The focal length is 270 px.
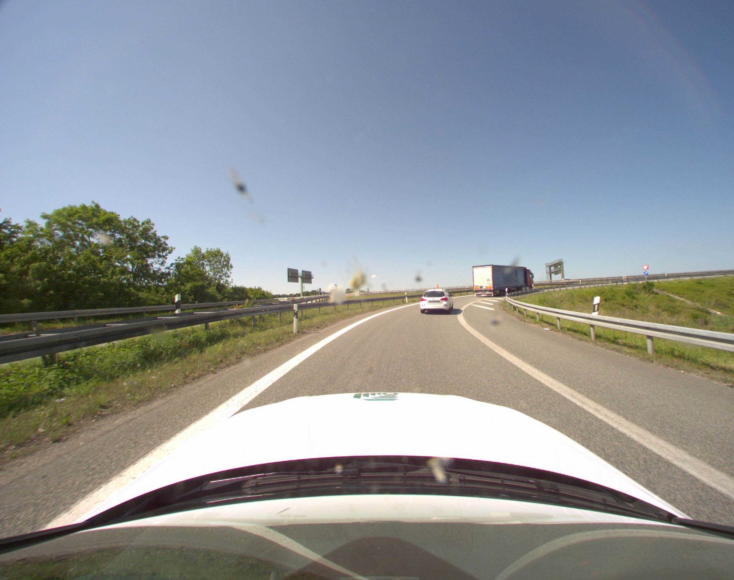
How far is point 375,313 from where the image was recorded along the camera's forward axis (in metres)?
17.9

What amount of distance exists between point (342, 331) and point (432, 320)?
5.10m

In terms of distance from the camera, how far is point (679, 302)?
134 ft

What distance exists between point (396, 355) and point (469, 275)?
103ft

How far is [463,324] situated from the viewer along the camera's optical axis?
1204 centimetres

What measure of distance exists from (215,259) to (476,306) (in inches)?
1173

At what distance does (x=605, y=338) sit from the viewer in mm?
8207

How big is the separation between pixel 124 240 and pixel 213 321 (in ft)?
81.2

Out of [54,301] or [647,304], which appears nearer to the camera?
[54,301]

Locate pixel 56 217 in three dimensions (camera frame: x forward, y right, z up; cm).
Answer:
(2163, -2486, 554)

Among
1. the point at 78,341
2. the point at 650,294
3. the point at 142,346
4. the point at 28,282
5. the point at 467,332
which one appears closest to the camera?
the point at 78,341

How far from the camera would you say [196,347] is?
23.2ft

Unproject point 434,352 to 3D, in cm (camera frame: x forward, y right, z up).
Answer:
(680, 155, -157)

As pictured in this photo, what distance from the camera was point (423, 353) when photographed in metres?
6.71

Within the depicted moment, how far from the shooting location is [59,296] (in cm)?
1494

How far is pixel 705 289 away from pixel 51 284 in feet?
252

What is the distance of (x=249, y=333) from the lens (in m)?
9.32

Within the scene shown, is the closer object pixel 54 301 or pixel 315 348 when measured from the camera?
pixel 315 348

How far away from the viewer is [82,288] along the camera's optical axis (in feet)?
51.6

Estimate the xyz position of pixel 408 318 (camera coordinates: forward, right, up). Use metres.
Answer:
(14.65, 1.93, -1.58)

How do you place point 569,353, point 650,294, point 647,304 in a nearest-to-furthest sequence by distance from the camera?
1. point 569,353
2. point 647,304
3. point 650,294

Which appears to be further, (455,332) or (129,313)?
(129,313)

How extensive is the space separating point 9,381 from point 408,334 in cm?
855
